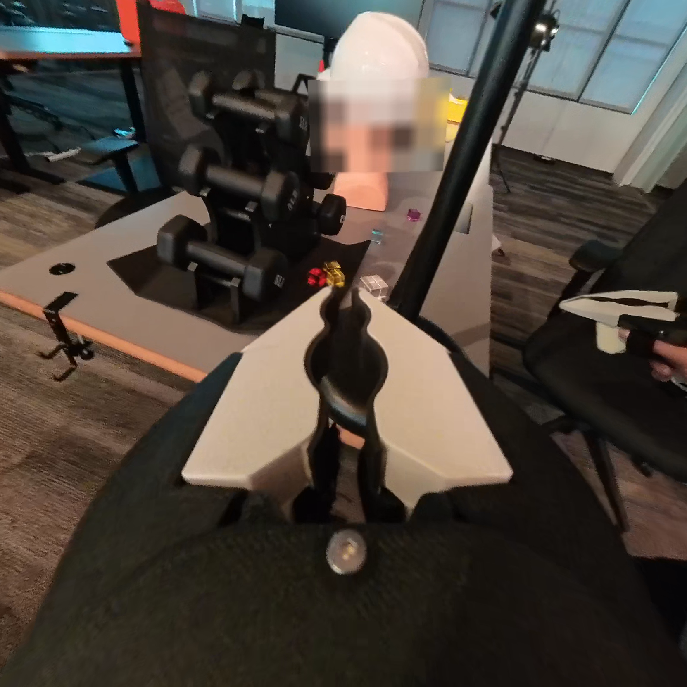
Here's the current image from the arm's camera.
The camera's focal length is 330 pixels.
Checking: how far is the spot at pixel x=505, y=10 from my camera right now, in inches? Roughly 8.3 inches
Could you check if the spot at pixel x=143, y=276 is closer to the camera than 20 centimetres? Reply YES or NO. NO
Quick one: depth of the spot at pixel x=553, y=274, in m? Roughly 2.318 metres
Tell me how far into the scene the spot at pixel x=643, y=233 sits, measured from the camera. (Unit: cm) Roughly 99.0 centimetres
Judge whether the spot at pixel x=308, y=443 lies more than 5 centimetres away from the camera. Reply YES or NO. YES
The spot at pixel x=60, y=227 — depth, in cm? Roughly 180.2 centimetres
